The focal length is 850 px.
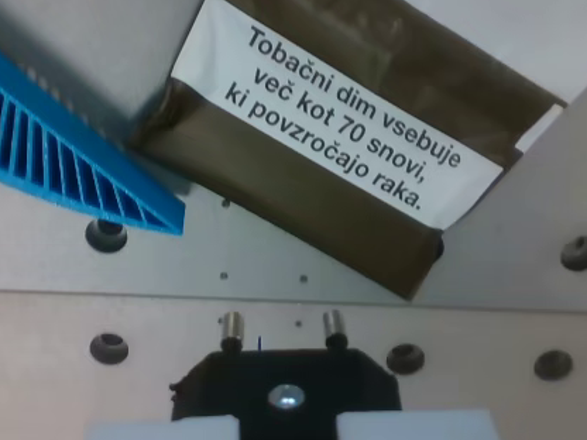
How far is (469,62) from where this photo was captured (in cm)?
33.7

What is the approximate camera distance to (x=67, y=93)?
0.345 m

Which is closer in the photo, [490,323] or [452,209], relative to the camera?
[452,209]

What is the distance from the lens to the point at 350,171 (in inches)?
13.75

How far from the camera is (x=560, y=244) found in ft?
1.269

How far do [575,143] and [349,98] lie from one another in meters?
0.100

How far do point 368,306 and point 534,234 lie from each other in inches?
3.14

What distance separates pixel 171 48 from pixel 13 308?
143 mm

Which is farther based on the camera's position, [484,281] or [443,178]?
[484,281]

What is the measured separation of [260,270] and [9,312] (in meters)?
0.117

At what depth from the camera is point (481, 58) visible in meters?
0.336

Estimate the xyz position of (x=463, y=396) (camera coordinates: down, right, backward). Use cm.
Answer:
(8.6, 8.3, -42.2)

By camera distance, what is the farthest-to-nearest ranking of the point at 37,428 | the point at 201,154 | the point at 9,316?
the point at 37,428
the point at 9,316
the point at 201,154

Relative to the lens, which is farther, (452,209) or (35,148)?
(452,209)

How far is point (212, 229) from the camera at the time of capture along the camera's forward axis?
0.376 meters

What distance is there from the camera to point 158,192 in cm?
34.9

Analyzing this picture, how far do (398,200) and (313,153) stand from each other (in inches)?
1.64

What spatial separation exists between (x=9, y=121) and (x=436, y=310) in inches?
8.12

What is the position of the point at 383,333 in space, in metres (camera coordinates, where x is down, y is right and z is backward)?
(0.053, 0.042, -0.404)

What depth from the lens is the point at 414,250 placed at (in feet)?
1.212

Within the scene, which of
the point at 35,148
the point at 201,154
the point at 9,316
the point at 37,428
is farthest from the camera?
the point at 37,428

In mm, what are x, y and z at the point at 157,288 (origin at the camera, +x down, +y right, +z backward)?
(31, -62, -388)

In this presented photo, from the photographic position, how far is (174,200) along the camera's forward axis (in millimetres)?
356
